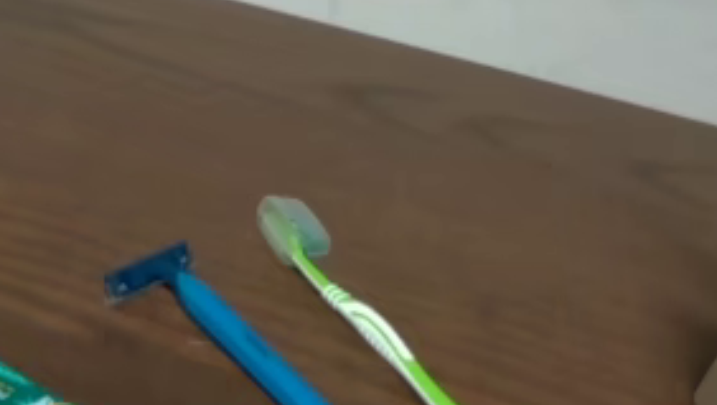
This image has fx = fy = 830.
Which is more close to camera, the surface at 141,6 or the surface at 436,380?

surface at 436,380

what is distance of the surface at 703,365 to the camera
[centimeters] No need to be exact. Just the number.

39

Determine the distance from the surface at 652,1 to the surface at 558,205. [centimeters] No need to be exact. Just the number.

20

